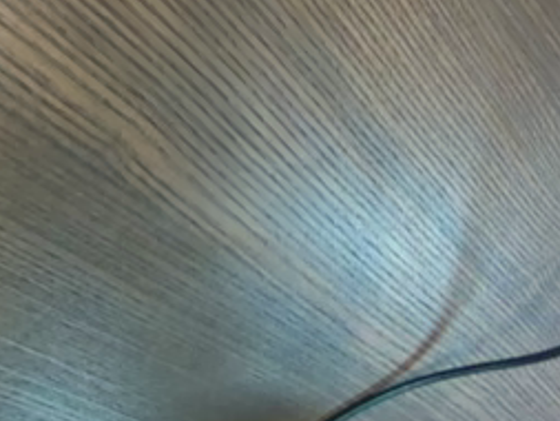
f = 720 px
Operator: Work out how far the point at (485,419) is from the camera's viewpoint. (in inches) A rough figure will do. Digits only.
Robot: 12
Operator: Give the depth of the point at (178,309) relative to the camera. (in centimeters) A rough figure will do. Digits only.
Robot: 21
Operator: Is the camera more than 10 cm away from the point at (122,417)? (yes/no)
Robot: Yes
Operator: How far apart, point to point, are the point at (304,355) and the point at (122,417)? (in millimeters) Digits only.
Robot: 63
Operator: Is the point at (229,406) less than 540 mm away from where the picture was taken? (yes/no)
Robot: Yes
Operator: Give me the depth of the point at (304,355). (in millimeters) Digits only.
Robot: 244
